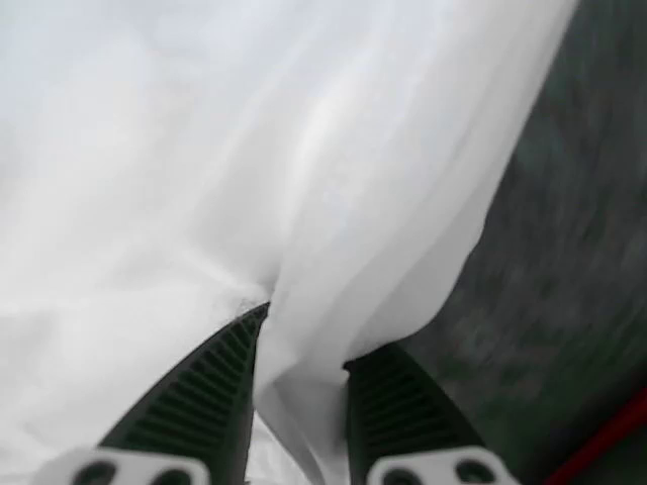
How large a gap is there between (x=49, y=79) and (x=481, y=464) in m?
0.12

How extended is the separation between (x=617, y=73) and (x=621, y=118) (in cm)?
1.1

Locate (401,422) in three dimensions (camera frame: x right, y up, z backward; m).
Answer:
(0.013, -0.035, -0.089)

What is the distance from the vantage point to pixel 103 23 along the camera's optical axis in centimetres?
10.4

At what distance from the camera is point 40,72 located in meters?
0.11

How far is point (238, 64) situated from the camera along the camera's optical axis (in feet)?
0.36

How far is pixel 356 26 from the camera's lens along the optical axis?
10.4 centimetres

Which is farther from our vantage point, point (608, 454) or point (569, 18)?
point (608, 454)

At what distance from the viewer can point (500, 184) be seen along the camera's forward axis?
0.12m

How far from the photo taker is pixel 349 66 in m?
0.10

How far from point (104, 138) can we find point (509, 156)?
10.3 centimetres

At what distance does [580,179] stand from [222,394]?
0.10 m

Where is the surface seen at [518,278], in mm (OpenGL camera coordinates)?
(52, -10, -128)

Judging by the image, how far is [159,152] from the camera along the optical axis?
0.12m

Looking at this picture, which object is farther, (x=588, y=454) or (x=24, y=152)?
(x=588, y=454)

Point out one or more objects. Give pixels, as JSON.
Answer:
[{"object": "white shirt", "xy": [253, 152]}]

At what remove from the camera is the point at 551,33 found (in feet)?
0.34
